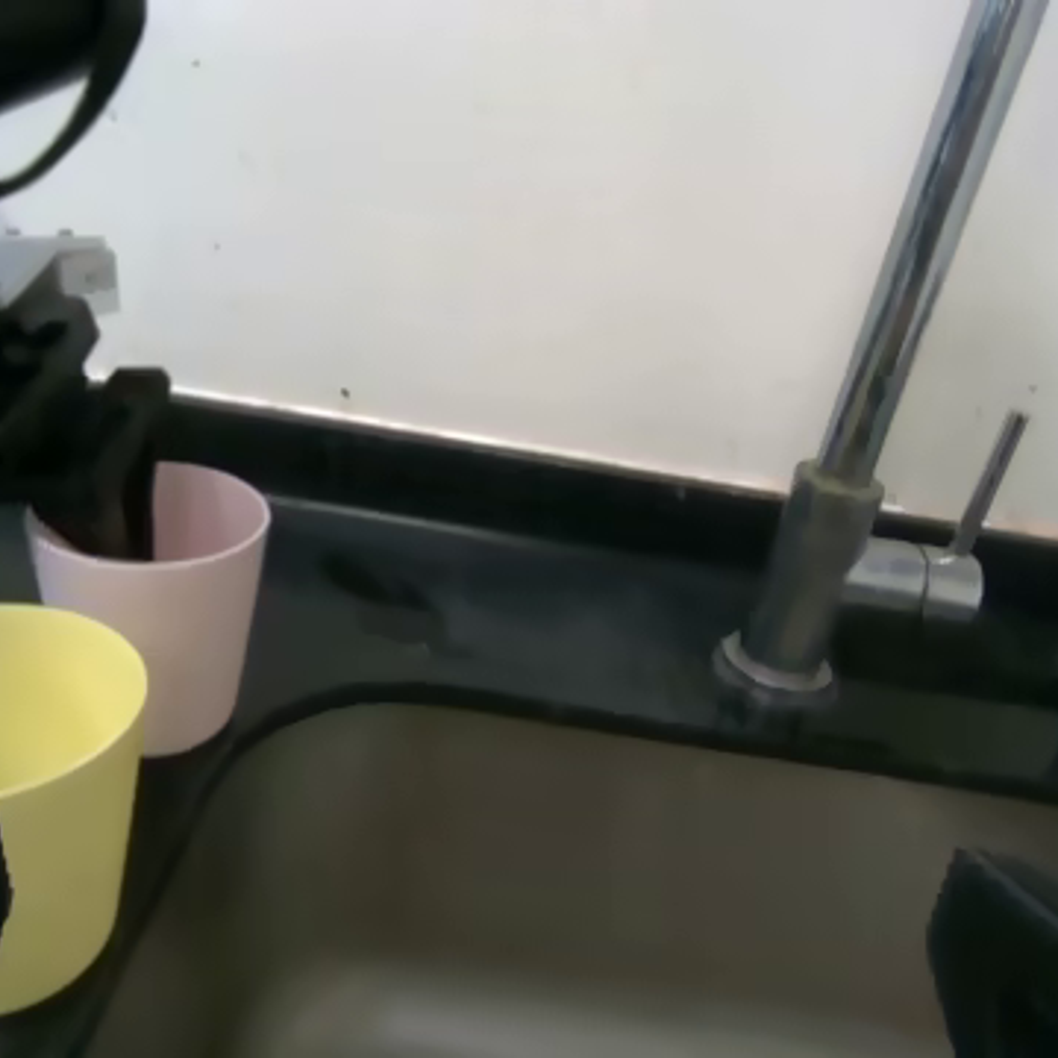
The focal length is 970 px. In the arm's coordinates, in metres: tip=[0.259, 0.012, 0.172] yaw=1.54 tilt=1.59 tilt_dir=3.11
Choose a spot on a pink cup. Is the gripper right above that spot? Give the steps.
Pink cup: pixel (186, 589)
Spot straight below the gripper: below the image
Offset right in the image ≈ -0.082 m
Offset up in the image ≈ 0.184 m
Image right, in the arm's axes = (cos(yaw), sin(yaw)) = (cos(1.54), sin(1.54)) = (0.031, 1.000)
Image up, in the arm's axes = (-sin(yaw), cos(yaw)) = (-1.000, 0.031)
Move = offset right · image right + offset up · image up = -0.082 · (0.031, 1.000) + 0.184 · (-1.000, 0.031) = (-0.187, -0.076) m
New position = tip + move = (0.259, 0.012) + (-0.187, -0.076) = (0.072, -0.064) m
Distance to move = √((-0.187)² + (-0.076)²) = 0.202 m
Lined up (within 0.02 m)? 0.202 ≥ 0.02, so no
